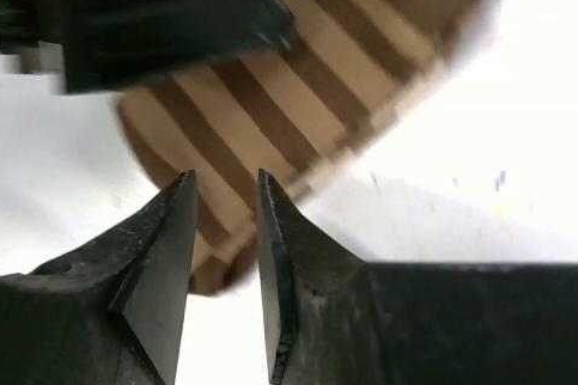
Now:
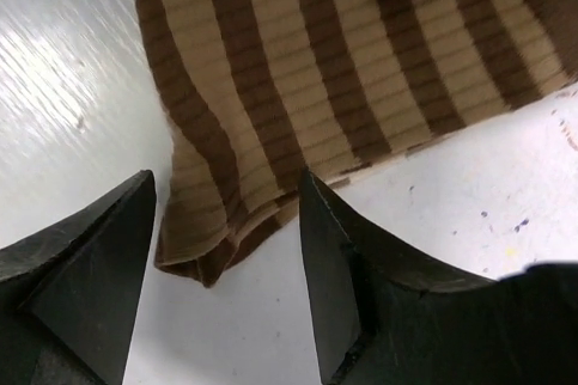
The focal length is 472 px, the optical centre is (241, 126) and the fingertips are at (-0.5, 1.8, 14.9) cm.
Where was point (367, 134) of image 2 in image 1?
[294, 143]
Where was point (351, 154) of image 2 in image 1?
[287, 164]
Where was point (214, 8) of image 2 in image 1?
[165, 109]
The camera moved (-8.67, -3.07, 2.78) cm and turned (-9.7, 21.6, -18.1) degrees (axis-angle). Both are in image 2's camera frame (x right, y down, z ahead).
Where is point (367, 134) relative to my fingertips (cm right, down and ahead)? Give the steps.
In image 1: (294, 143)
Lens distortion: small
With the camera's turn undone = (294, 143) rotated by (9.7, -21.6, 18.1) degrees = (120, 50)
Disparity in x = 120 - 367 = -247 px
Pixels from centre = 120 - 241 = -121 px
Depth = (focal length × move right - pixels from centre × move ahead) / disparity = (472 × (-8.67) - (-121) × 2.78) / (-247) = (-4092.24 - (-336.38)) / (-247) = -3755.86 / (-247) = 15.2 cm
Right of the camera = (x - centre x) × depth / focal length = (367 - 241) × 15.2 / 472 = 4.1 cm
Down from the camera = (y - centre y) × depth / focal length = (134 - 126) × 15.2 / 472 = 0.3 cm
From the fingertips = (right, down, depth) - fingertips = (4.1, 0.3, 15.2) - (-0.5, 1.8, 14.9) = (4.6, -1.5, 0.3) cm
Between the fingers? maybe
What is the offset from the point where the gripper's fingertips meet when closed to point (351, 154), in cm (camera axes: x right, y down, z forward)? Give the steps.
In image 1: (287, 164)
Lens distortion: small
With the camera's turn undone = (287, 164) rotated by (9.7, -21.6, 18.1) degrees = (106, 68)
Disparity in x = 106 - 351 = -245 px
Pixels from centre = 106 - 241 = -135 px
Depth = (focal length × move right - pixels from centre × move ahead) / disparity = (472 × (-8.67) - (-135) × 2.78) / (-245) = (-4092.24 - (-375.3)) / (-245) = -3716.94 / (-245) = 15.2 cm
Right of the camera = (x - centre x) × depth / focal length = (351 - 241) × 15.2 / 472 = 3.5 cm
Down from the camera = (y - centre y) × depth / focal length = (154 - 126) × 15.2 / 472 = 0.9 cm
From the fingertips = (right, down, depth) - fingertips = (3.5, 0.9, 15.2) - (-0.5, 1.8, 14.9) = (4.0, -0.9, 0.3) cm
Between the fingers? maybe
